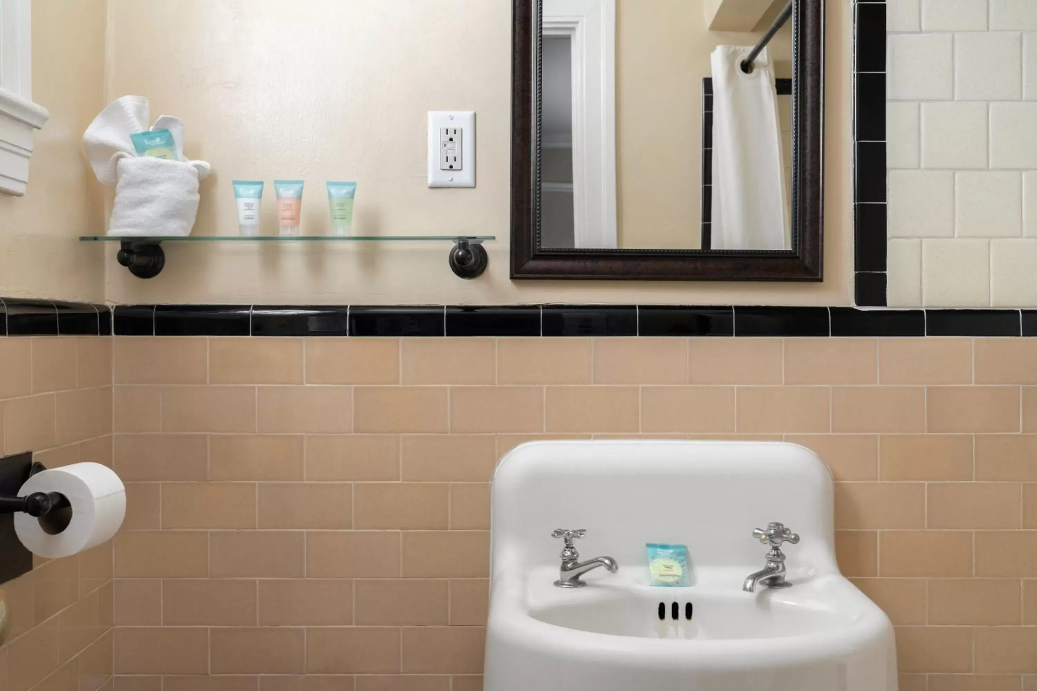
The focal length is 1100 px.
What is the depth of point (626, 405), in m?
1.694
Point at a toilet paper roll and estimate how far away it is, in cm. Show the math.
Pixel: (85, 510)
Endpoints: (22, 543), (120, 480)
Apparent size = √((120 - 22)² + (543 - 480)²) = 117 px
True size ≈ 14.8 cm
Depth = focal length · true size / apparent size = 1100 · 14.8 / 117 = 139.1 cm
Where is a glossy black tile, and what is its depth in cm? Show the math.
Pixel: (684, 320)
Endpoints: (638, 319), (733, 321)
Apparent size = √((733 - 638)² + (321 - 319)²) = 95 px
True size ≈ 14.7 cm
Depth = focal length · true size / apparent size = 1100 · 14.7 / 95 = 170.2 cm
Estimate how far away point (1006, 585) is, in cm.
169.4
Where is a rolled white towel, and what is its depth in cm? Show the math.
Pixel: (156, 197)
Endpoints: (109, 223), (208, 171)
Apparent size = √((208 - 109)² + (223 - 171)²) = 112 px
True size ≈ 16.4 cm
Depth = focal length · true size / apparent size = 1100 · 16.4 / 112 = 161.1 cm
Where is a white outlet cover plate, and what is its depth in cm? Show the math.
Pixel: (465, 151)
Endpoints: (451, 111), (451, 187)
Apparent size = 187 - 111 = 76 px
True size ≈ 11.6 cm
Depth = focal length · true size / apparent size = 1100 · 11.6 / 76 = 167.9 cm
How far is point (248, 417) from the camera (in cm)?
169.0
